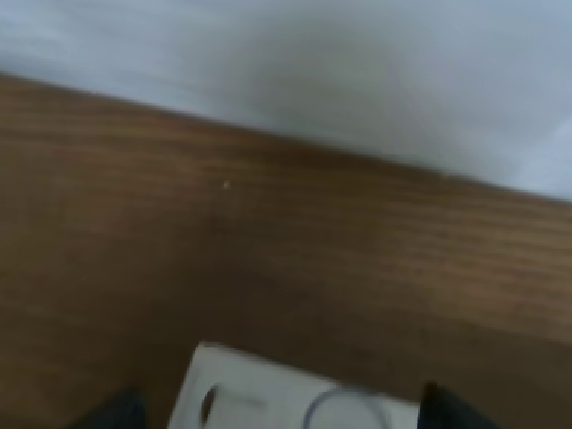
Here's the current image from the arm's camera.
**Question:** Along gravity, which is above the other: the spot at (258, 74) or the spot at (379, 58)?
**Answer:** The spot at (379, 58)

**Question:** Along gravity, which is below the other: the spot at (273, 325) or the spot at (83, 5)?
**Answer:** The spot at (273, 325)

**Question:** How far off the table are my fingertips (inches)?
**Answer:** 5.1 inches

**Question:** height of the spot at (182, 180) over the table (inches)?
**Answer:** 0.0 inches

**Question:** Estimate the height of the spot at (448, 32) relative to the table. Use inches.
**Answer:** 3.5 inches

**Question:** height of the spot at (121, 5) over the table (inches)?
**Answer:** 2.6 inches

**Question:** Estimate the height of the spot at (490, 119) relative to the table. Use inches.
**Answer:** 1.9 inches

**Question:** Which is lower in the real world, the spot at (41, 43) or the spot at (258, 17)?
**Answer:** The spot at (41, 43)

